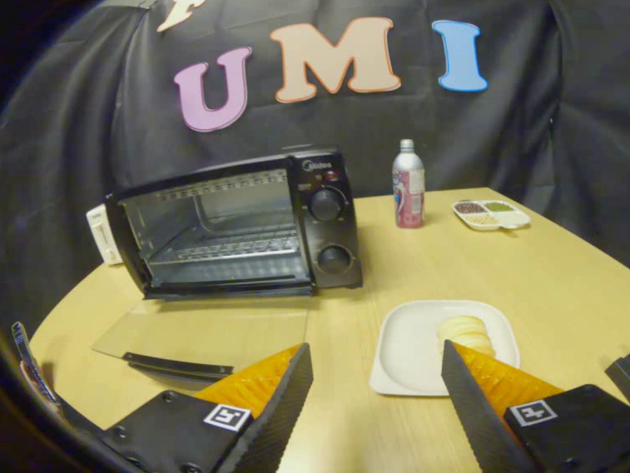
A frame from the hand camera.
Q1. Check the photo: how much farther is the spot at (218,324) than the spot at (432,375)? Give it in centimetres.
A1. 12.9 cm

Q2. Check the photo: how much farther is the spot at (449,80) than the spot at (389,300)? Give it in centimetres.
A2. 25.1 cm

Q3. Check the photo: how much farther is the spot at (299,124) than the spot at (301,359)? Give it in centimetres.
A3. 59.1 cm

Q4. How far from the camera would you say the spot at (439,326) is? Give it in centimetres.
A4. 26.4 cm

